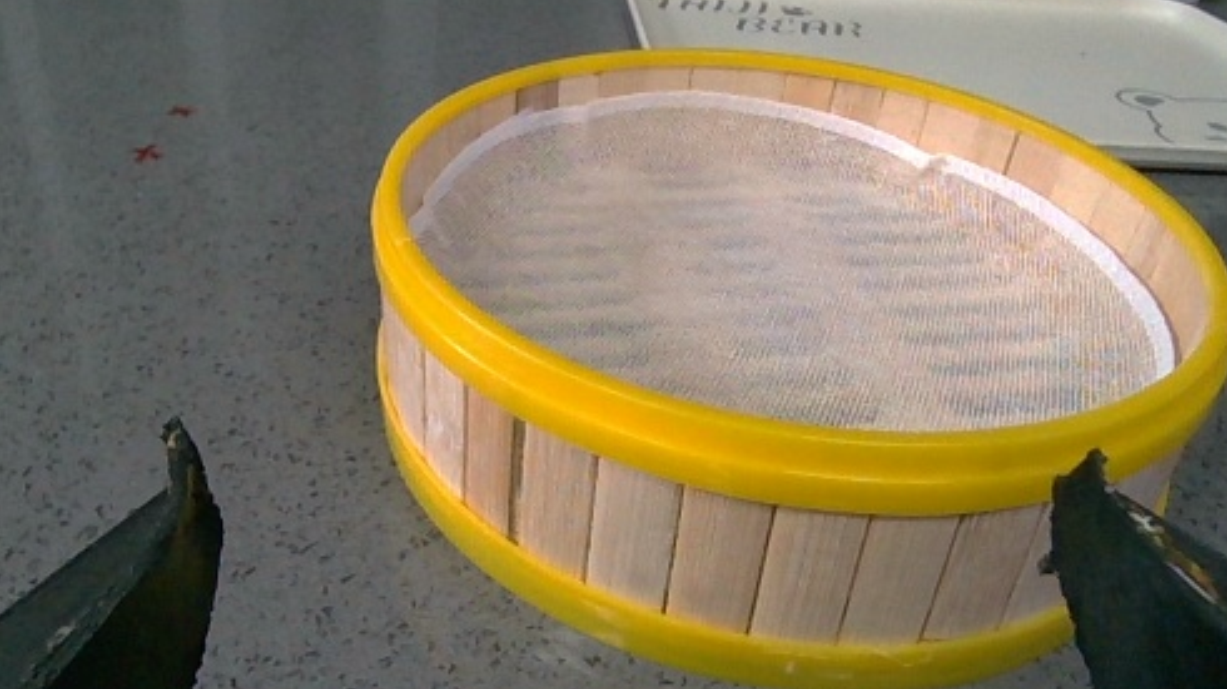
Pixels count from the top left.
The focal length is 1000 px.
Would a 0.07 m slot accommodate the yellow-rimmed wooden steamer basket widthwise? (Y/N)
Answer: N
